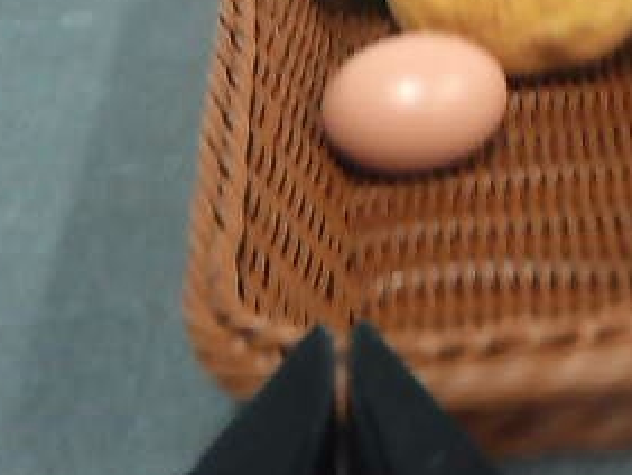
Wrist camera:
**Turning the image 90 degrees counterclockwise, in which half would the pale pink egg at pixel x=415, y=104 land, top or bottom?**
top

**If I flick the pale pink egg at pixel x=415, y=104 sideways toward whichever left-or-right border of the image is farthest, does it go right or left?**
left

